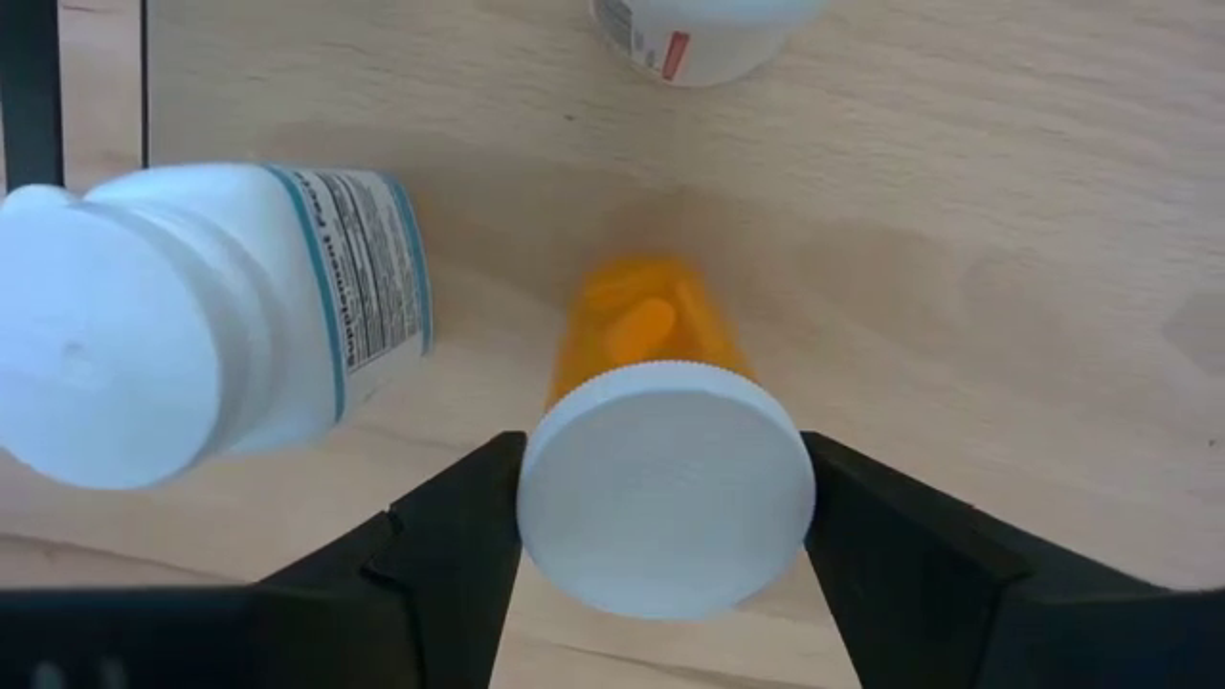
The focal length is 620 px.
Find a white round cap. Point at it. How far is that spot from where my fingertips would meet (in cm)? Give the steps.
Where the fingertips would meet: pixel (667, 456), depth: about 10.9 cm
White round cap: pixel (670, 487), depth: about 8.8 cm
Forward = object depth - fingertip depth = 8.8 - 10.9 = -2.1 cm
Right of the fingertips: about -0.2 cm
Down from the fingertips: about 0.1 cm
Total distance = sqrt(forward^2 + right^2 + down^2) = sqrt((-2.1)^2 + (-0.2)^2 + 0.1^2) = 2.1 cm
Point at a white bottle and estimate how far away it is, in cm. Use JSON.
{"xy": [215, 288], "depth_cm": 8.3}
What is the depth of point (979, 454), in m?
0.167
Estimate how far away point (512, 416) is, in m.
0.170
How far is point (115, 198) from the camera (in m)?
0.087
